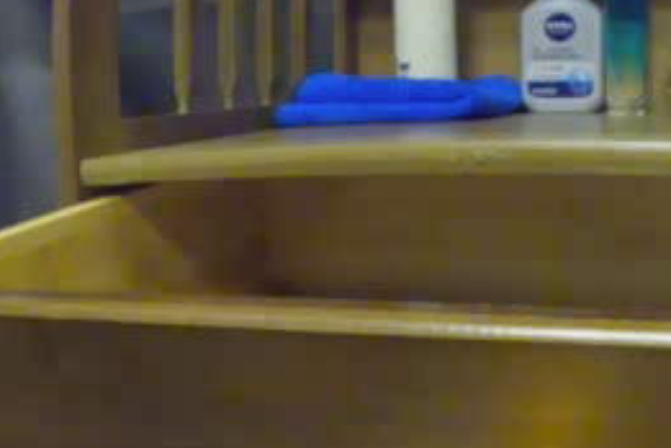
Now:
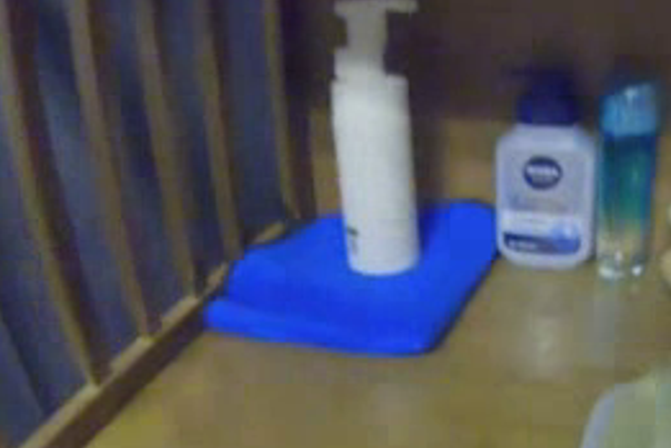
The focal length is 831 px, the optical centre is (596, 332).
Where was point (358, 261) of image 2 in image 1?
[410, 74]
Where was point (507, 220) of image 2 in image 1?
[531, 71]
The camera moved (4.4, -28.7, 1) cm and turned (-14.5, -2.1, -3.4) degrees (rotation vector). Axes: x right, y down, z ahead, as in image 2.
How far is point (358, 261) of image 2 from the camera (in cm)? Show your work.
Match in image 1: (410, 74)
Lens distortion: too large to triangulate
Estimated depth ≈ 47.8 cm
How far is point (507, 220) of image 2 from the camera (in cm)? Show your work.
Match in image 1: (531, 71)
Lens distortion: too large to triangulate
Estimated depth ≈ 51.2 cm
